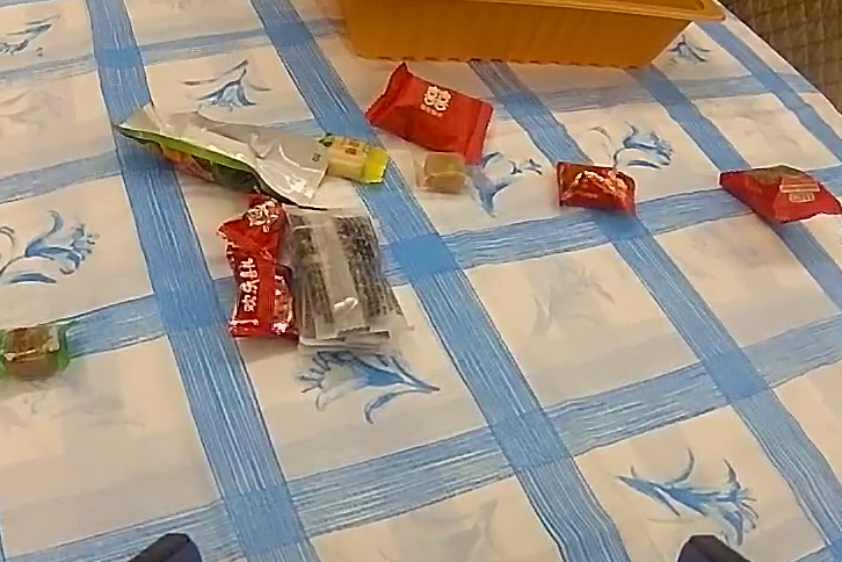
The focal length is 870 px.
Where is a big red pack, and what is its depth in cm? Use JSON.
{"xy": [429, 110], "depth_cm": 47.7}
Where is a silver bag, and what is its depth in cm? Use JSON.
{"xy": [232, 155], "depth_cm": 42.7}
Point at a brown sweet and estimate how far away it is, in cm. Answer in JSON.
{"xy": [443, 172], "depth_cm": 46.3}
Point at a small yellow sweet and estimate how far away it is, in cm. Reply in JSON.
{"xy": [354, 157], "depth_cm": 46.0}
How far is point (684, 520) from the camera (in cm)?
35.8
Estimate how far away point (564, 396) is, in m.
0.39
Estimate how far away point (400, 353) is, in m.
0.39
